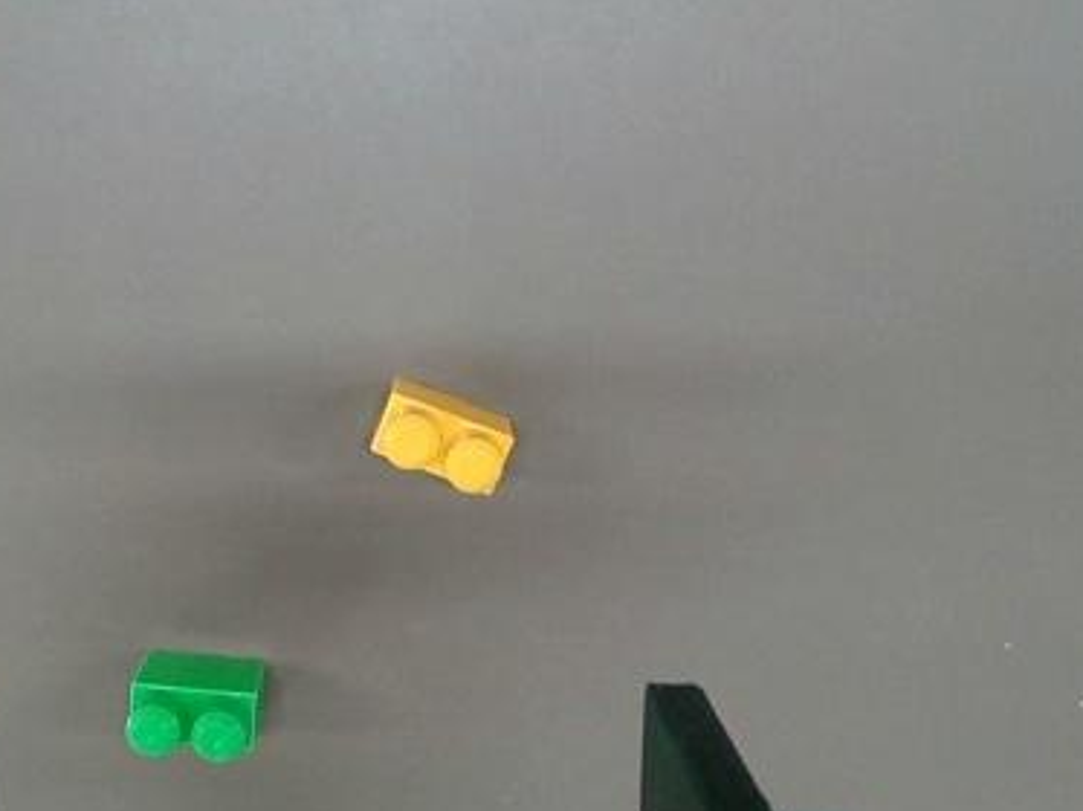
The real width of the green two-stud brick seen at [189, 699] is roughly 6.2 cm.
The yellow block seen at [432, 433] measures 3.8 cm across.
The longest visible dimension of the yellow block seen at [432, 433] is 6.0 cm.
